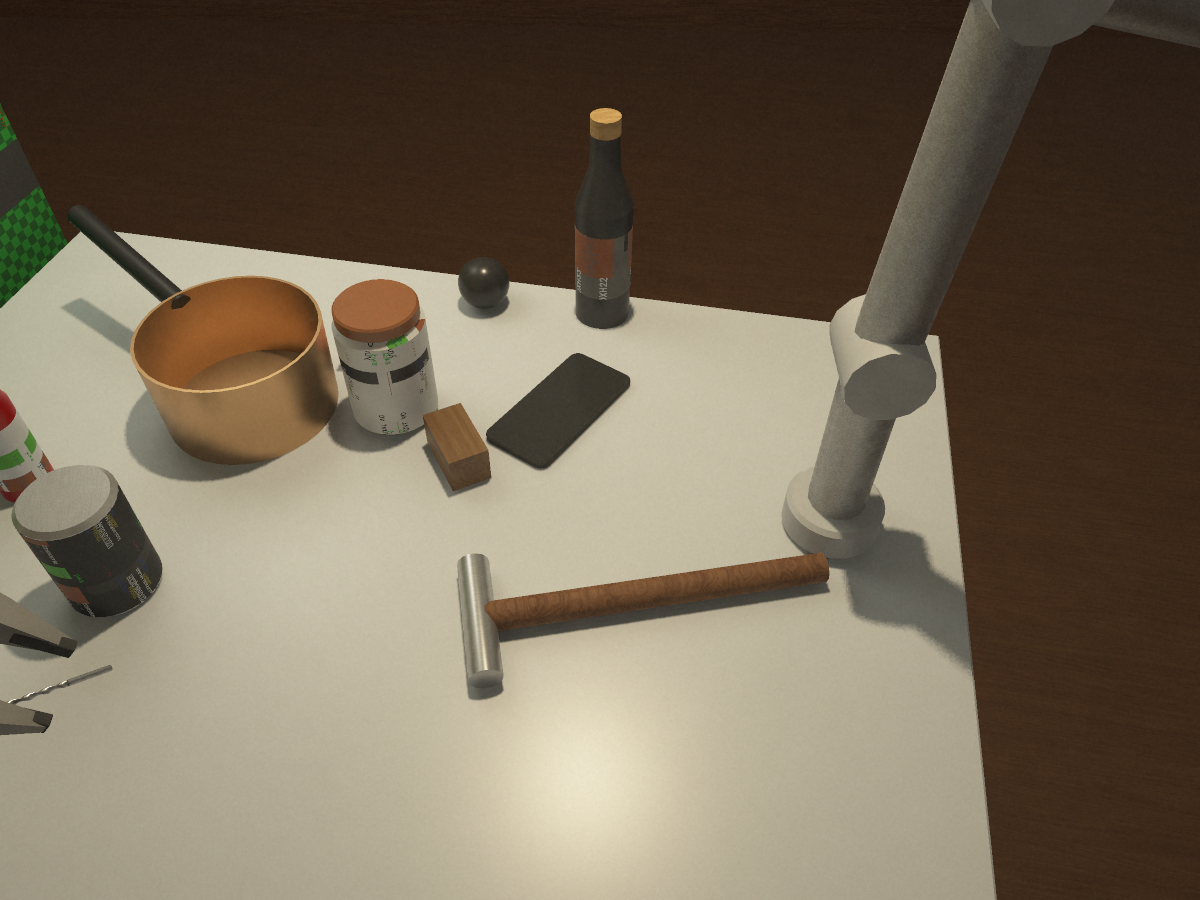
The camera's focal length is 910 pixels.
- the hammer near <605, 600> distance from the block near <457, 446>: 21 centimetres
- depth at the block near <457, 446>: 83 centimetres
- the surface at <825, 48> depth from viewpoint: 375 centimetres
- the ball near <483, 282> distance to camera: 98 centimetres
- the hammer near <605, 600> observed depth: 73 centimetres
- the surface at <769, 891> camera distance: 60 centimetres
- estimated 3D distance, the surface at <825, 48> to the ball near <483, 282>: 331 centimetres
